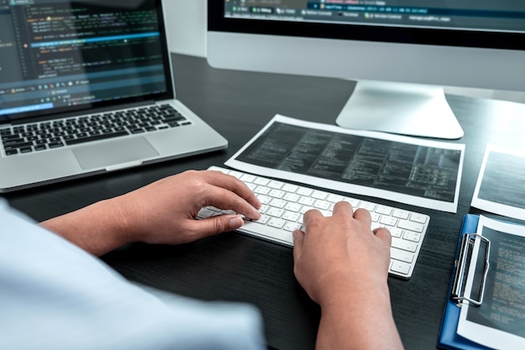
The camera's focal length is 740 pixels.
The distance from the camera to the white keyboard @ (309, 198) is 35.0 in.
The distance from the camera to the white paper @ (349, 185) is 36.8 in.
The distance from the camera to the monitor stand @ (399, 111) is 44.2 in.
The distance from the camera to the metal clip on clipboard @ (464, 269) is 30.7 in.
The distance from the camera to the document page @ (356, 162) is 39.1 in.
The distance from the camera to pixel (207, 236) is 33.0 in.
